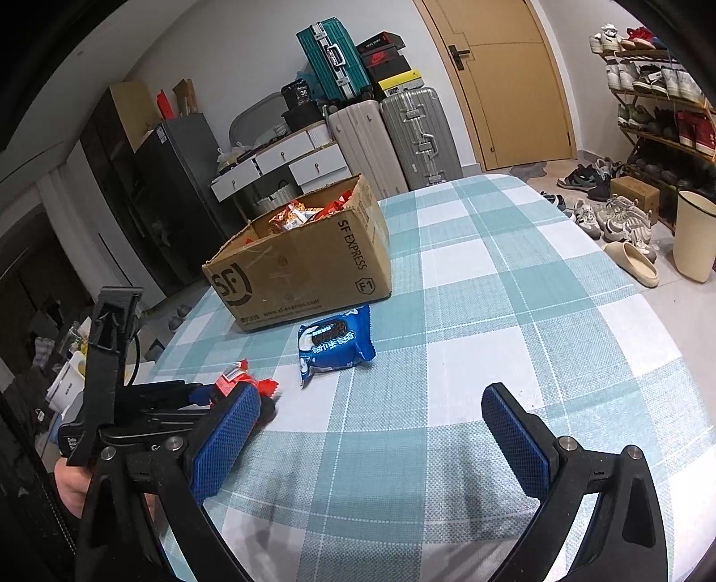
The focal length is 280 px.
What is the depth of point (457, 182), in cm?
48.6
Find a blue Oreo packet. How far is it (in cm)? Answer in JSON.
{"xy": [336, 342], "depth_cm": 21.7}
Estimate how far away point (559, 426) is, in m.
0.12
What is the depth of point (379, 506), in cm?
13.1
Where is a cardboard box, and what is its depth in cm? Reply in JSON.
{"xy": [331, 263], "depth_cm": 25.4}
